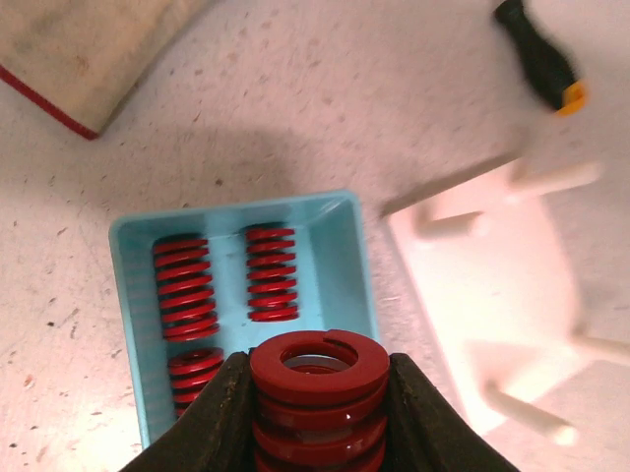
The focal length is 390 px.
Q1. how about the spot at pixel (154, 106), is it farther than 11 inches from the camera
(yes/no)
A1. no

Q2. Find the distance between the spot at pixel (164, 147) and the camera. A rough figure will do.
A2. 9 inches

Q3. The spot at pixel (75, 429) vs the spot at pixel (314, 416): is the first one farther from the camera? (yes/no)
A3. yes

Q4. What distance separates the spot at pixel (154, 106) from the spot at pixel (94, 213)? A rough figure will do.
A4. 3 inches

Q5. From where this photo was taken, how far away is the spot at pixel (94, 213)? A rough figure will do.
A5. 9 inches

Q6. Say the depth of the spot at pixel (75, 381). A rough figure will do.
A6. 8 inches

Q7. Quick check: how far is the spot at pixel (75, 429) from the spot at pixel (314, 416)? A rough figure will do.
A7. 8 inches

